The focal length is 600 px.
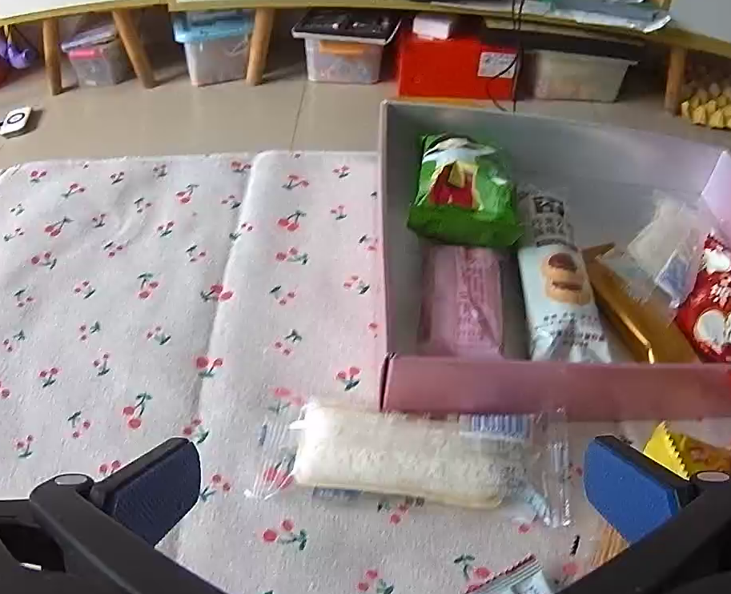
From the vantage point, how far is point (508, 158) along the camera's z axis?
0.37m

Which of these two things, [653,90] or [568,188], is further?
[653,90]

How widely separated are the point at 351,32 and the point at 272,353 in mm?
858

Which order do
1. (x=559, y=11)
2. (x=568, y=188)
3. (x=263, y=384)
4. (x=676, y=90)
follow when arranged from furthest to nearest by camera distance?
1. (x=676, y=90)
2. (x=559, y=11)
3. (x=568, y=188)
4. (x=263, y=384)

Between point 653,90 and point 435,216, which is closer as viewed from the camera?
point 435,216

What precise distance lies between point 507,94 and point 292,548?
39.87 inches

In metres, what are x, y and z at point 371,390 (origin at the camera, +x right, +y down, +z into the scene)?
(0.002, 0.042, 0.264)

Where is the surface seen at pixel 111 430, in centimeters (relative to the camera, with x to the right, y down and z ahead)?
(-11.4, 5.9, 24.5)

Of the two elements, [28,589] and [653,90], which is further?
[653,90]

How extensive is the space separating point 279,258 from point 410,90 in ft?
2.74

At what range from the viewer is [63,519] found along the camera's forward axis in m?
0.08

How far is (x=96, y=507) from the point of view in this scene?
0.09 m

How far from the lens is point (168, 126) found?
1.00m

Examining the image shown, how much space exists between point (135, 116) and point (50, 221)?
78.1 centimetres

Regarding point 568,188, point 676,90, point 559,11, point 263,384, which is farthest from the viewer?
point 676,90

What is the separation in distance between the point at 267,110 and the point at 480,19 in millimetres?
424

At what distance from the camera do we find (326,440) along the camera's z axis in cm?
23.1

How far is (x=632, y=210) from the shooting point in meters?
0.36

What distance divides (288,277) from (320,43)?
84.6 cm

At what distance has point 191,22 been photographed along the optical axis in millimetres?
1001

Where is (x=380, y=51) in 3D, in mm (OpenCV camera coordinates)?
(25, -455, 1043)

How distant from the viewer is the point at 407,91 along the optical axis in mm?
1061

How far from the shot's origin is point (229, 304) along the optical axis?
29.5 cm
